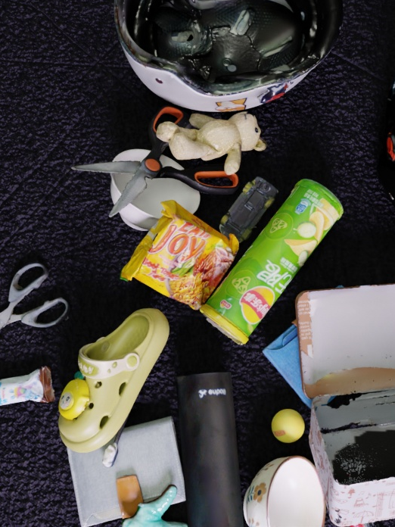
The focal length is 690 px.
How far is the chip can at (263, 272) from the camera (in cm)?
87.0
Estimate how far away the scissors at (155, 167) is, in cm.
86.7
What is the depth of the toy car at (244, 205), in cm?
90.0
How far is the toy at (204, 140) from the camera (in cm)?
87.3
